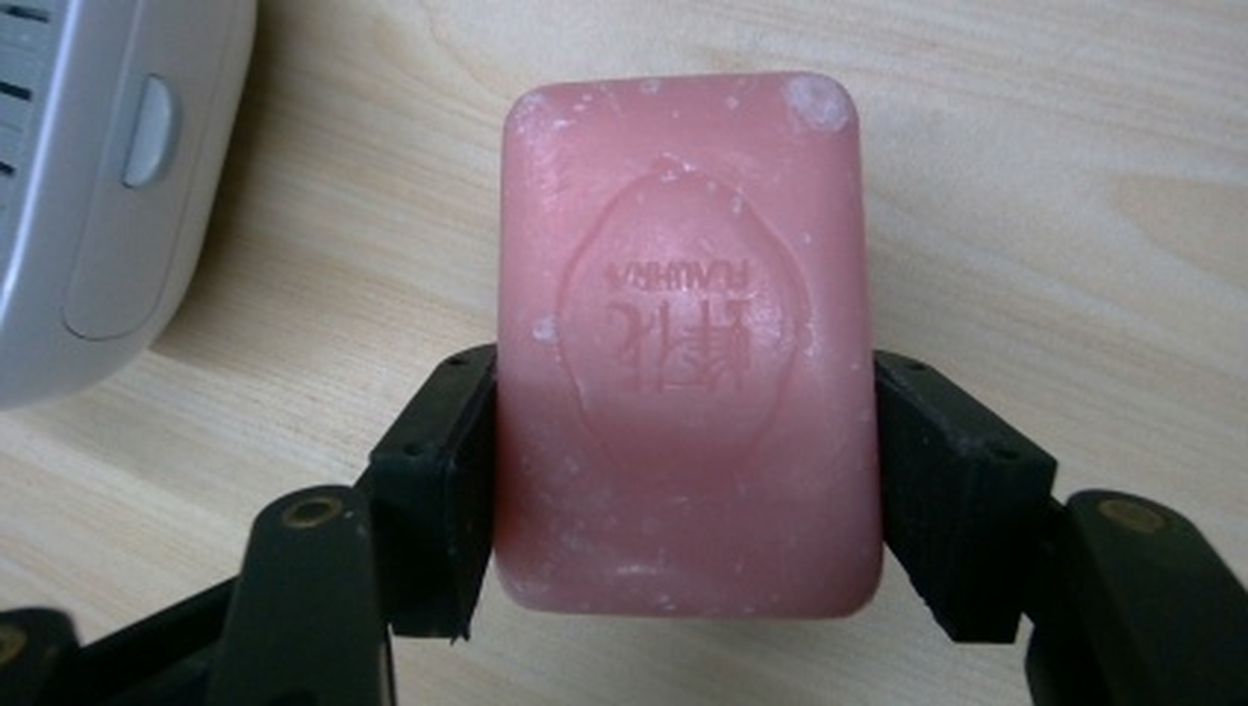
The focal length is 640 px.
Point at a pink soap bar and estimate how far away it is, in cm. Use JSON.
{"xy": [687, 501], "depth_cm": 7.6}
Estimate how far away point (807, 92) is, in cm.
7.7
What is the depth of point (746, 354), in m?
0.074
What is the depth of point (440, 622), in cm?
7.2
